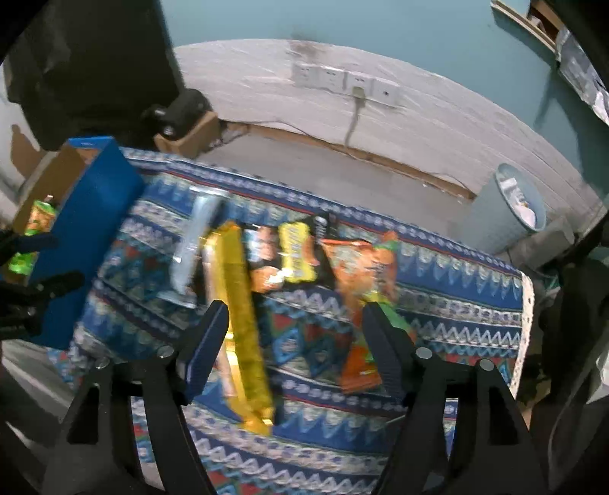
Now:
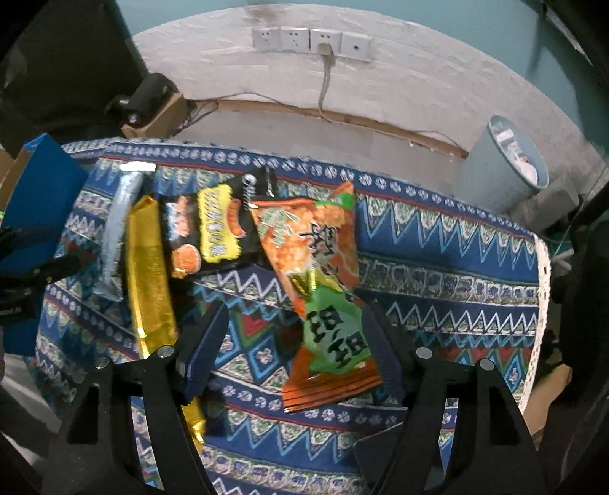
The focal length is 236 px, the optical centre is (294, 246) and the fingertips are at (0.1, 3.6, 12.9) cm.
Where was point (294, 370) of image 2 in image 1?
[345, 367]
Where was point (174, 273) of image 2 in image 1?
[256, 288]
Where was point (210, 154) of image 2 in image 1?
[282, 192]
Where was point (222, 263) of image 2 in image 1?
[299, 283]
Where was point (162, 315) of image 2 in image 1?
[246, 321]
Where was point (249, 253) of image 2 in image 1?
[320, 277]
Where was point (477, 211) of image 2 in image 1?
[477, 255]
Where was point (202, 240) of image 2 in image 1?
[285, 265]
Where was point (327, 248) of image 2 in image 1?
[383, 279]
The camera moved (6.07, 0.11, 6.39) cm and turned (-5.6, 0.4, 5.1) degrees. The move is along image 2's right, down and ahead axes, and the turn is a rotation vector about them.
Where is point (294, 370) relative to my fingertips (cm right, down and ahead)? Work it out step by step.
Same point in image 1: (345, 367)
Lens distortion: too large to triangulate
Estimated depth ≈ 14.4 cm
Right of the camera ≈ 0.0 cm
Down from the camera ≈ 8.4 cm
From the fingertips = (right, down, depth) - fingertips = (0.0, 8.4, 14.4) - (0.1, 3.6, 12.9) = (-0.1, 4.8, 1.5) cm
Would the fingertips close on that exact spot? no
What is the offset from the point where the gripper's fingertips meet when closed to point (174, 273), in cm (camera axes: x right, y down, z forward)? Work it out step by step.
Same point in image 1: (256, 288)
Lens distortion: too large to triangulate
Estimated depth ≈ 17.6 cm
Right of the camera ≈ -9.9 cm
Down from the camera ≈ 2.2 cm
From the fingertips = (right, down, depth) - fingertips = (-9.9, 2.2, 17.6) - (0.1, 3.6, 12.9) = (-10.0, -1.4, 4.7) cm
Would the fingertips close on that exact spot? no
